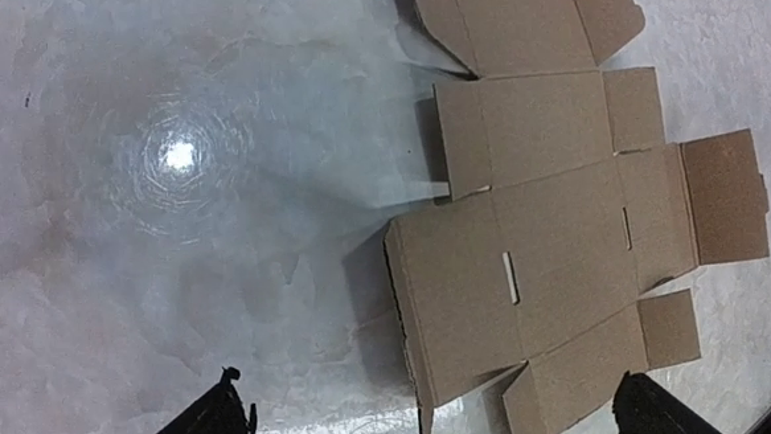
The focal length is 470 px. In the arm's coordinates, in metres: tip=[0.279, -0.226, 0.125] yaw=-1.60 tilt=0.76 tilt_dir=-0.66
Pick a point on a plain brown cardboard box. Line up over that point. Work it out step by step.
Plain brown cardboard box: at (577, 212)
Where the gripper would land: (301, 324)
Gap right in the image ~ 0.170 m
Gap up in the image ~ 0.051 m
Image right, in the arm's axes = (cos(yaw), sin(yaw)) = (cos(-1.60), sin(-1.60)) = (-0.029, -1.000)
Image up, in the arm's axes = (-sin(yaw), cos(yaw)) = (1.000, -0.029)
Move = gap right * image right + gap up * image up = 0.170 * (-0.029, -1.000) + 0.051 * (1.000, -0.029) = (0.046, -0.171) m
Goal = tip + move = (0.279, -0.226) + (0.046, -0.171) = (0.325, -0.397) m
Distance to move = sqrt(0.046**2 + (-0.171)**2) = 0.177 m
Lined up before the move (within 0.02 m)? 0.177 >= 0.02, so no
